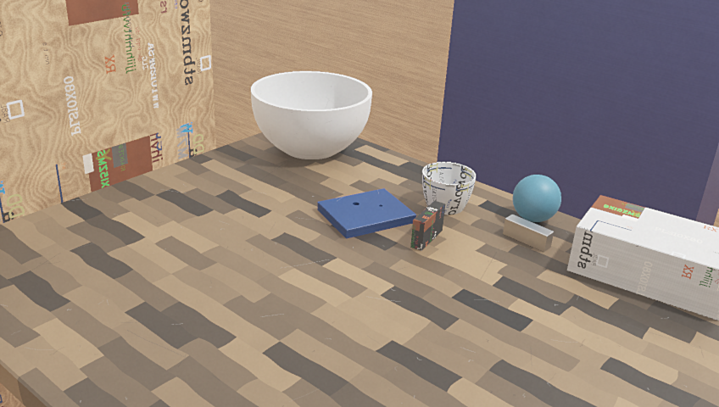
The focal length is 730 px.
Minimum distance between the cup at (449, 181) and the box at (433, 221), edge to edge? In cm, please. 2.9
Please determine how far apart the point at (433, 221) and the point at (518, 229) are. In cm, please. 10.0
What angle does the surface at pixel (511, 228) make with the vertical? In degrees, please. 0
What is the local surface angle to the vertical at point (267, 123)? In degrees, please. 11
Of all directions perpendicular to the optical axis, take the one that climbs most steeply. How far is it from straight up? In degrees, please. 27
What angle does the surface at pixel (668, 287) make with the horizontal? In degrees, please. 90
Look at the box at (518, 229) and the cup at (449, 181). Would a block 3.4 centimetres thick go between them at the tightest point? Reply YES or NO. YES.
